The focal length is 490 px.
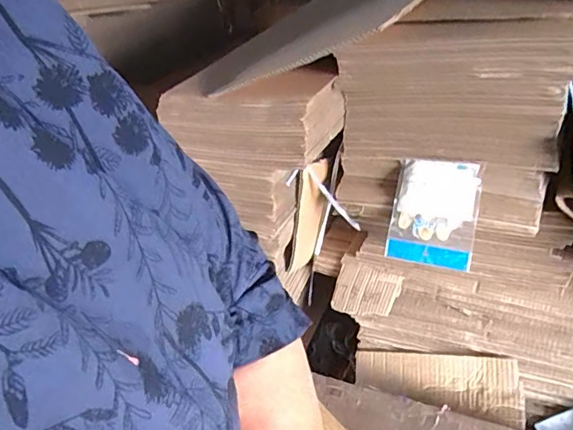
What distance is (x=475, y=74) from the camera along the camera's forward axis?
681 mm

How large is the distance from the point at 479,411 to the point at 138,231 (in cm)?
73.4

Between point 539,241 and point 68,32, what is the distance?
77.2cm

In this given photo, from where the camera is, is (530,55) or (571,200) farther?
(571,200)

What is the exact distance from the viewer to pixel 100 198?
18.4cm

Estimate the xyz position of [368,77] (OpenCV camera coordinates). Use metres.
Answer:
(0.126, -0.211, 0.754)

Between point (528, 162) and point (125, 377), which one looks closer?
point (125, 377)

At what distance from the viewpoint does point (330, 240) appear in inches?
39.26

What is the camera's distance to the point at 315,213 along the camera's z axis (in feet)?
3.204

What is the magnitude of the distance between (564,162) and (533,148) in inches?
1.88

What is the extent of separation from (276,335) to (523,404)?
1.936 feet

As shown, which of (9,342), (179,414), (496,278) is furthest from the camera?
(496,278)

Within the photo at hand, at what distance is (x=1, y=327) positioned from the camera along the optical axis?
156 millimetres

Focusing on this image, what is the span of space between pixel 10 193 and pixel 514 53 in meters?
0.635

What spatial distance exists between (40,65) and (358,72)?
625mm

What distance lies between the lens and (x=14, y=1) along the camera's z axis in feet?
0.576

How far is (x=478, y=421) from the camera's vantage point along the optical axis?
0.734m

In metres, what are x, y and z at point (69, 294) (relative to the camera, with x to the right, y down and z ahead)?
(-0.081, 0.030, 0.184)

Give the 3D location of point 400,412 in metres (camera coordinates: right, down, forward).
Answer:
(0.175, 0.306, 0.760)

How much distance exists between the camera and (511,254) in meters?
0.800

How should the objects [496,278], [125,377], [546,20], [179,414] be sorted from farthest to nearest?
[496,278], [546,20], [179,414], [125,377]

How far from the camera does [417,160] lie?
0.811 metres

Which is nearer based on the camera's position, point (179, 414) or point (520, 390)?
point (179, 414)
